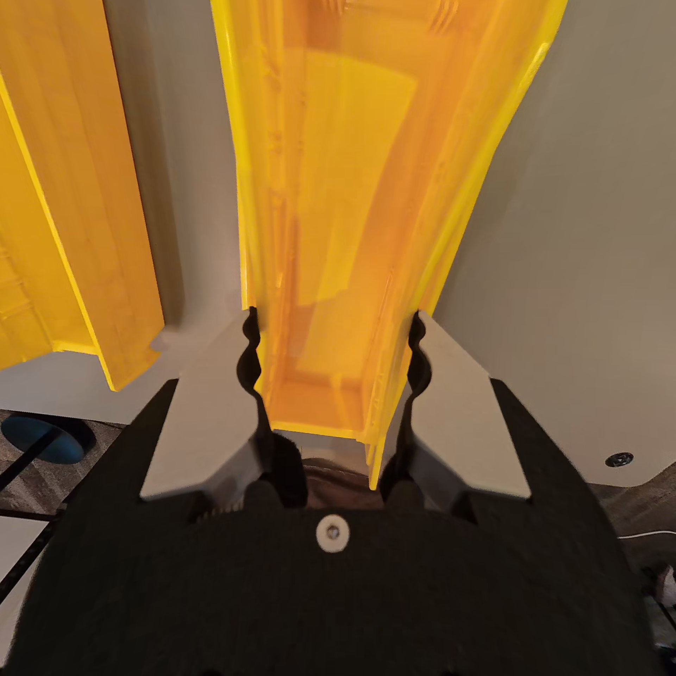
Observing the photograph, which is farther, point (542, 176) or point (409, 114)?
point (542, 176)

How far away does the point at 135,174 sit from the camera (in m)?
0.24

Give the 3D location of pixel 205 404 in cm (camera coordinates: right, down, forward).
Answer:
(-3.7, 1.9, 8.0)

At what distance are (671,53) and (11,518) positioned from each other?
135.08 inches

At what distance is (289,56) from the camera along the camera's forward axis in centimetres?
13.8

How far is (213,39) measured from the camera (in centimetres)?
19.4

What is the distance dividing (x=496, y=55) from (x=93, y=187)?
0.792 ft

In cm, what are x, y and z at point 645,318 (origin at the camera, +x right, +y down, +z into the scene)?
(31.7, -2.0, 29.3)

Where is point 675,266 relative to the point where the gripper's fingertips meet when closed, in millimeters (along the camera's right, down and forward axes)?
(313, -51, 110)

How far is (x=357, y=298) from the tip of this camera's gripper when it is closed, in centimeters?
8.9

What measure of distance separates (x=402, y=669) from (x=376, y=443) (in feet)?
0.54

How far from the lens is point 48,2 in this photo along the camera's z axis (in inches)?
5.87

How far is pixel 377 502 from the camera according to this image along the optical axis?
0.54m

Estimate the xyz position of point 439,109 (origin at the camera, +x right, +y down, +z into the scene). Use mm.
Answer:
(57, -128, 159)

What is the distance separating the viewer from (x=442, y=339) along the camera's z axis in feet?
0.35

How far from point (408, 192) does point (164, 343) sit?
12.33 inches

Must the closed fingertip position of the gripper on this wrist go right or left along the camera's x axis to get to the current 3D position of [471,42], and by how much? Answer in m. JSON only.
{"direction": "right", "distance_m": 0.061}

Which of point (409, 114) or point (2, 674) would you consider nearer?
point (2, 674)

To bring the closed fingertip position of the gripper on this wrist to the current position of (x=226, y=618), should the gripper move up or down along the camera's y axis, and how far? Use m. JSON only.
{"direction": "down", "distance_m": 0.055}

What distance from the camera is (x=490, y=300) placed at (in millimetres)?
290

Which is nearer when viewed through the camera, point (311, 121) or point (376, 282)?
point (311, 121)

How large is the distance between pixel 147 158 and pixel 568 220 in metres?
0.36

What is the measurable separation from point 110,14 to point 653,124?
0.39m

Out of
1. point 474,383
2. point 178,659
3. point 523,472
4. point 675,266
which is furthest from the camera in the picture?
point 675,266

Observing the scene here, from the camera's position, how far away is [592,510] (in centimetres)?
5.6

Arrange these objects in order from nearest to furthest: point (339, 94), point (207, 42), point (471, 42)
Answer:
point (471, 42)
point (339, 94)
point (207, 42)

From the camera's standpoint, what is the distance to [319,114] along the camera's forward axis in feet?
0.59
